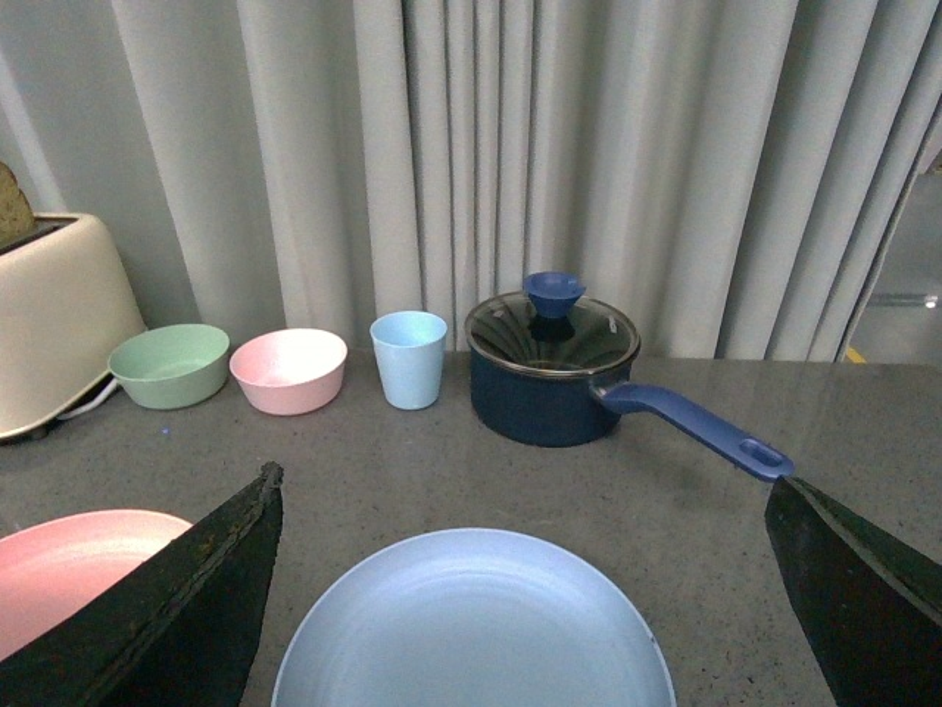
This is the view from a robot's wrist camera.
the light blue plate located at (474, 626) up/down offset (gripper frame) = 27.3 centimeters down
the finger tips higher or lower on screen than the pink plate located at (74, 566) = Higher
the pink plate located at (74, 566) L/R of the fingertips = Left
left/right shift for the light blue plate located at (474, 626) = 0.7 centimeters to the left
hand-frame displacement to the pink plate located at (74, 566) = 29.0 centimeters to the left, 26.2 centimeters down and 20.6 centimeters forward
